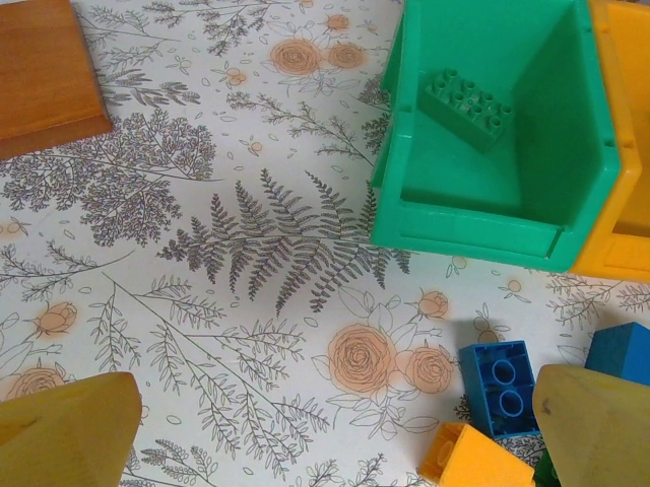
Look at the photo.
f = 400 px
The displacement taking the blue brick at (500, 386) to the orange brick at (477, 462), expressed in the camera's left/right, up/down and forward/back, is 2.4cm to the left, 2.6cm down and 3.0cm back.
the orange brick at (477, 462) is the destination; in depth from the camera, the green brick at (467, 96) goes closer
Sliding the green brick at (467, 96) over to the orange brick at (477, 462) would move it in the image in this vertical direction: down.
